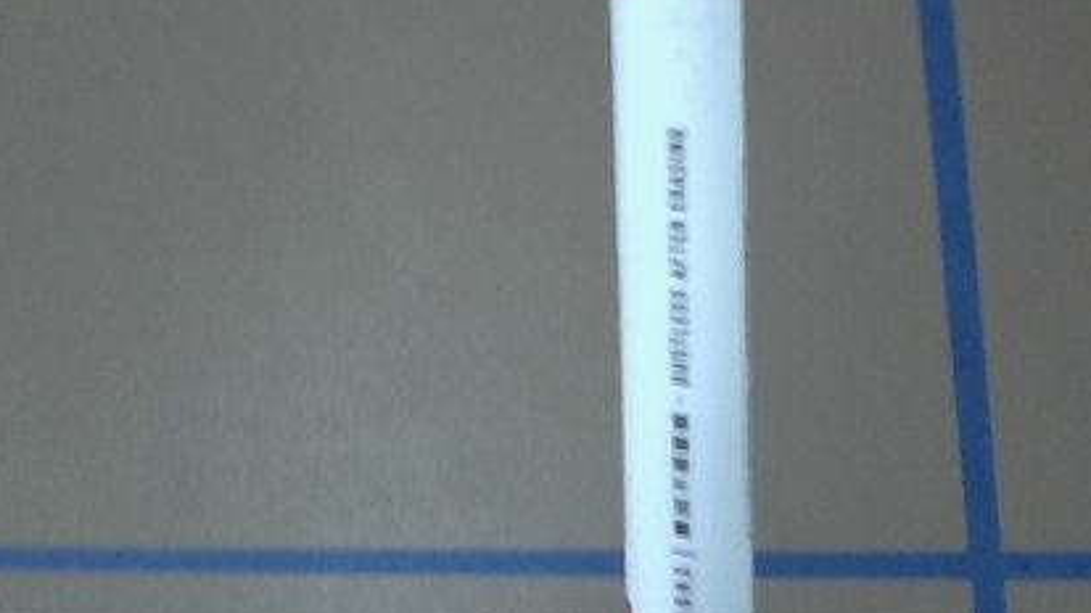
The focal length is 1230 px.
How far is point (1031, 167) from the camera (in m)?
0.37
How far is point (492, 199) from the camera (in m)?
0.41
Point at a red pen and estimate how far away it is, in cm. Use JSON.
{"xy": [682, 305], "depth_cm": 12.2}
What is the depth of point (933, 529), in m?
0.40
